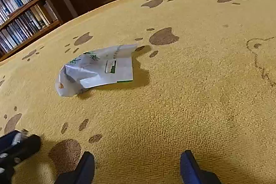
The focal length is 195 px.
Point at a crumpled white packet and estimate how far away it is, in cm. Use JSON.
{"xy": [96, 69], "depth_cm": 19.7}
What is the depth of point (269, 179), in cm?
9.4
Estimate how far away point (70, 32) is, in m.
0.392
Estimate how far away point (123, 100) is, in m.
0.189
